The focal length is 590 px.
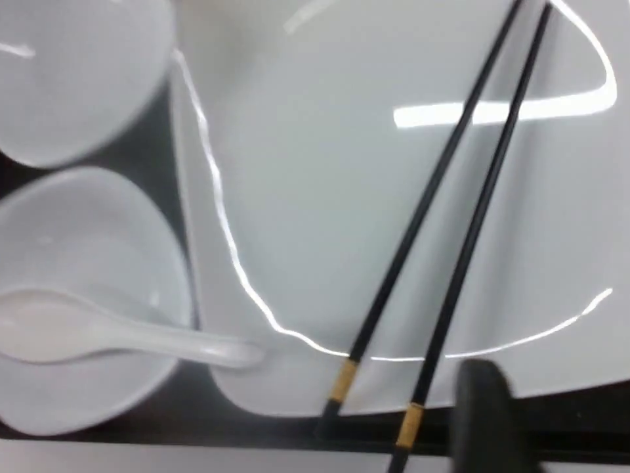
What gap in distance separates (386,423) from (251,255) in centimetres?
10.8

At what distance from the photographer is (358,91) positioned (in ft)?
1.006

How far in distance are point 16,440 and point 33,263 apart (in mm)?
100

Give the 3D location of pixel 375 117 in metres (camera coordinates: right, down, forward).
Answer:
(0.031, -0.060, 0.303)

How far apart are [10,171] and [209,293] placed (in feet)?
0.480

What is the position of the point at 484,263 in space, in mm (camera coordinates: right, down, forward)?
(81, 13, 281)

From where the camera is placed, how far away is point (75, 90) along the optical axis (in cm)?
33.8

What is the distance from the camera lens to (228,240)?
313 millimetres

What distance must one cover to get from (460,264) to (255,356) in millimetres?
108

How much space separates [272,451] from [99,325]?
11.1 centimetres

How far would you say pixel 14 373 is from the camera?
0.319 metres

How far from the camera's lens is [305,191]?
0.308 meters

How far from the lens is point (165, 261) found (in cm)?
30.5

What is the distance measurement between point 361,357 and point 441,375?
3.9 centimetres

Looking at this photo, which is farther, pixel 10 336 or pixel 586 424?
pixel 10 336

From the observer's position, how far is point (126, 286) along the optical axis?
317mm

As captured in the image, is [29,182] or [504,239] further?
[29,182]

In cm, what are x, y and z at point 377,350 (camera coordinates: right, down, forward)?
(3.0, 5.6, 28.9)

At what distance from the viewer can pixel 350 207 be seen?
0.301 metres

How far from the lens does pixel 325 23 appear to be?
1.032 feet
